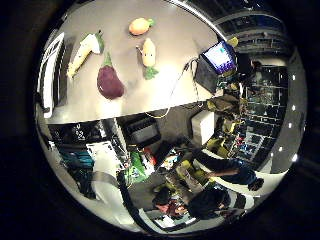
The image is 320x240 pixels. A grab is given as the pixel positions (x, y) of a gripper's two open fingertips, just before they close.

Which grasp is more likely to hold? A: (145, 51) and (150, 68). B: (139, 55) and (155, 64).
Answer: B

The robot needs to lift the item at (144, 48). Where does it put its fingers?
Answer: [[140, 59], [156, 55]]

